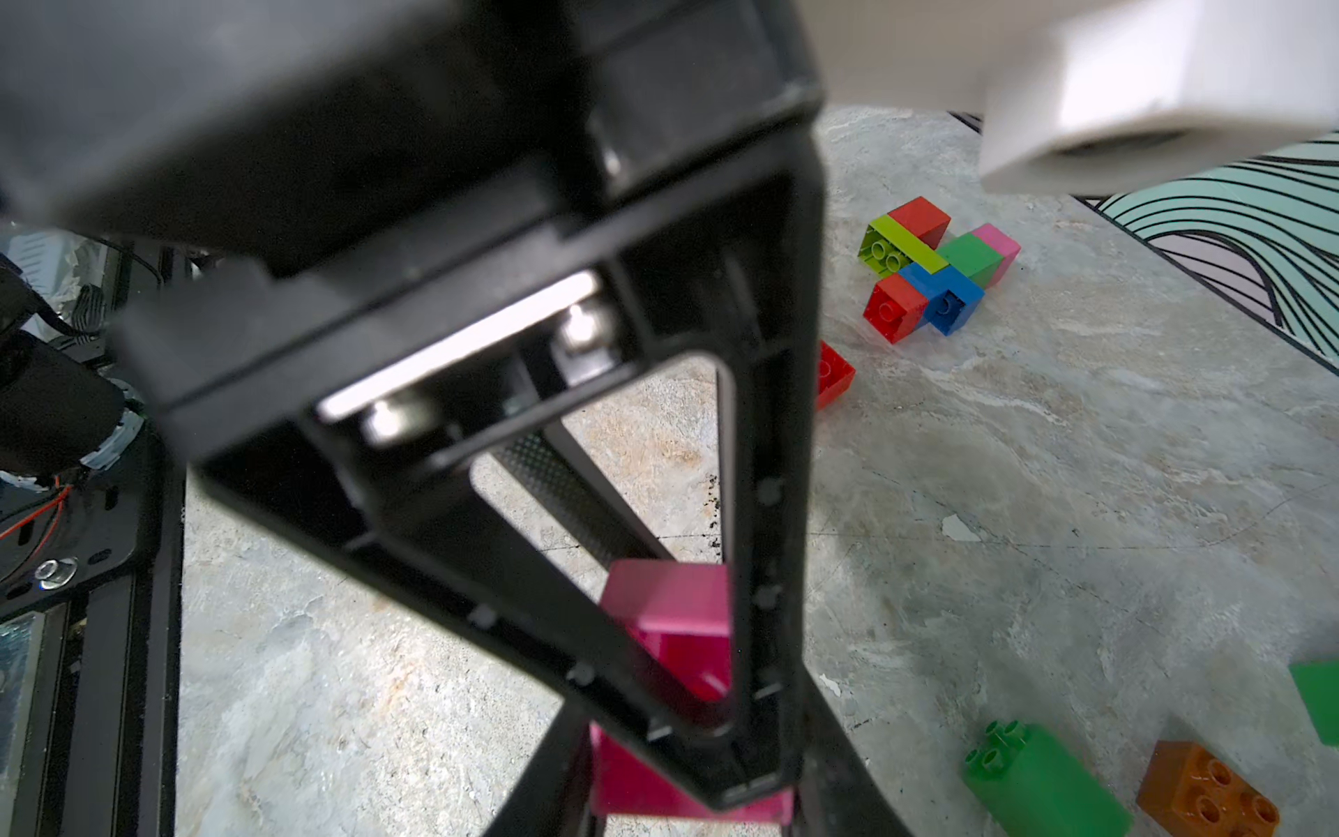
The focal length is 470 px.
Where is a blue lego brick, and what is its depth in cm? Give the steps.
Position in the image: (955, 294)
Edges: (903, 268), (969, 317)
Apparent size = sqrt((969 - 903)^2 + (317 - 268)^2) = 82 px
Real size: about 5.6 cm
Distance = focal length * real size / apparent size = 470 * 5.6 / 82 = 32.1 cm
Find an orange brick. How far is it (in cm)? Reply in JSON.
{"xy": [1197, 797], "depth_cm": 19.9}
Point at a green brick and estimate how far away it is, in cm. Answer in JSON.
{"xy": [969, 254], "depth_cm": 35.2}
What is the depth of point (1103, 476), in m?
0.30
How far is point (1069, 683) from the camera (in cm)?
24.0
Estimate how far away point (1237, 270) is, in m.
0.39
